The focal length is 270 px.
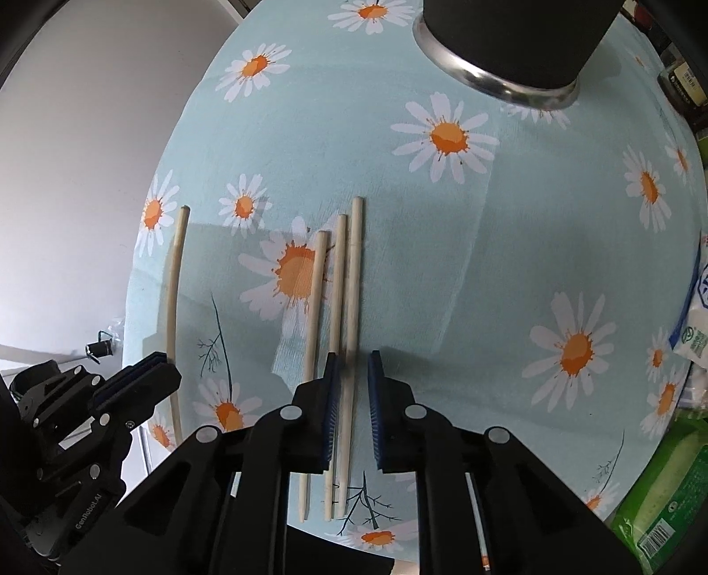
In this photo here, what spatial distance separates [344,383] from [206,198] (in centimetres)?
13.1

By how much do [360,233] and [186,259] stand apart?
0.354 ft

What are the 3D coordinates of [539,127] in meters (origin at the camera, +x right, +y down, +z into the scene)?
(0.104, -0.090, 0.106)

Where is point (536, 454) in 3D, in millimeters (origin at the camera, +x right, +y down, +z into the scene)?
(107, 96, 109)

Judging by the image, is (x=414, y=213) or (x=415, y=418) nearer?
(x=415, y=418)

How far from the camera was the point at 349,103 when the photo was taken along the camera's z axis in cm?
12.4

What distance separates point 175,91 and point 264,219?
26.8 centimetres

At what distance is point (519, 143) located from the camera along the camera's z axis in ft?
0.357

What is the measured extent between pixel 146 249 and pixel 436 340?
0.642ft

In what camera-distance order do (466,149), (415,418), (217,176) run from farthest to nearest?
(217,176) > (466,149) > (415,418)

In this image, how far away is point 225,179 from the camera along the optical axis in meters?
0.138

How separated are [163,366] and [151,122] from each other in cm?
30.3

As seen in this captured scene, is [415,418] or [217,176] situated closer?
[415,418]

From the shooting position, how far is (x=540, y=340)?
0.110 m

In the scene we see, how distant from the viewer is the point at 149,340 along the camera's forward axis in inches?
6.01

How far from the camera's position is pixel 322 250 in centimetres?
12.8

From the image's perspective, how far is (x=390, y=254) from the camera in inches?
4.83

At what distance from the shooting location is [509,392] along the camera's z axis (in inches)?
4.46

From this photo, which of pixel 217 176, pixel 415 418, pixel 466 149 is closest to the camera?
pixel 415 418

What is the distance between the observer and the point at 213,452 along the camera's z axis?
2.32 inches

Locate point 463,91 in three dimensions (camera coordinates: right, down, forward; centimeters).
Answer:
(6.1, -10.9, 11.3)

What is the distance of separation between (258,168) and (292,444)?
133mm
